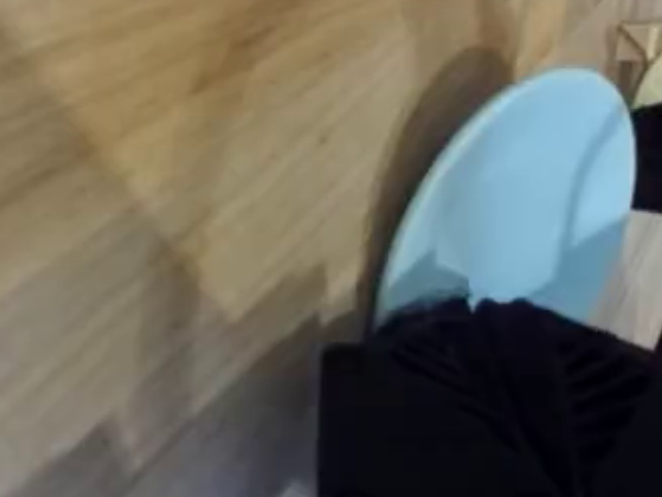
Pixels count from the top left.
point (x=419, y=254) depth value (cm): 18.8
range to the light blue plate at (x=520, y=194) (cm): 20.3
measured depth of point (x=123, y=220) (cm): 11.0
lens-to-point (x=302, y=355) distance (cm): 16.4
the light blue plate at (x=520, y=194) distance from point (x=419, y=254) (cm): 3.7
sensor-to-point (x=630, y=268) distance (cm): 52.4
